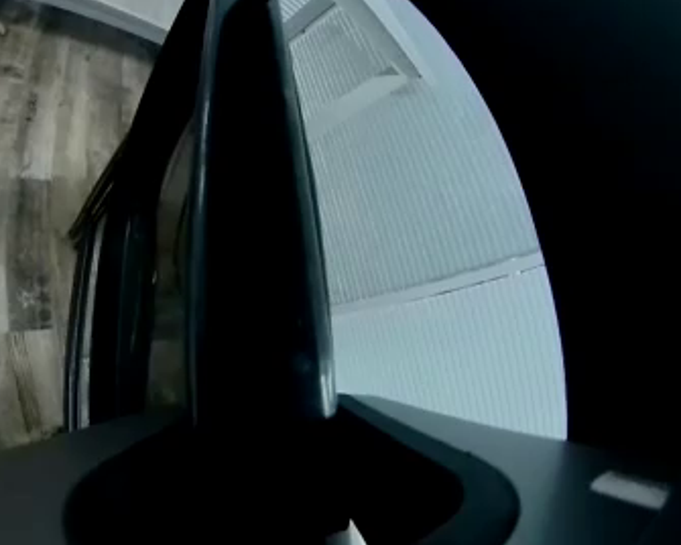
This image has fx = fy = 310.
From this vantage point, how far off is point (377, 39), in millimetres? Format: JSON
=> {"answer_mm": 623}
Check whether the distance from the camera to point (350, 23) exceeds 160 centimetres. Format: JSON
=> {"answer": false}
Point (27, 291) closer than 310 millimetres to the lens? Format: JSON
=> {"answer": false}
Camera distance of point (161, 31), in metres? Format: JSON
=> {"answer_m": 0.850}
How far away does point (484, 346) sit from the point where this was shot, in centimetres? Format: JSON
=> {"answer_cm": 84.1}
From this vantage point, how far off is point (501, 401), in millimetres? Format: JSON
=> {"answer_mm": 823}
